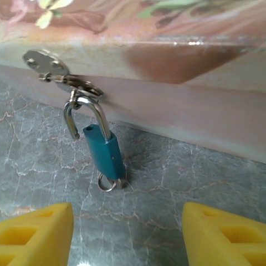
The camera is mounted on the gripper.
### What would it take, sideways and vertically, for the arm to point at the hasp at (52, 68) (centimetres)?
2.8 centimetres left / 5.8 centimetres up

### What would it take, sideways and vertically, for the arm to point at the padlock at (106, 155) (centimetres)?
1.1 centimetres left / 1.4 centimetres up

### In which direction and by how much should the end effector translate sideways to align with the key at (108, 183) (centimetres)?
1.2 centimetres left

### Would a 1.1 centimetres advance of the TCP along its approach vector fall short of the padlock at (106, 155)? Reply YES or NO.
YES

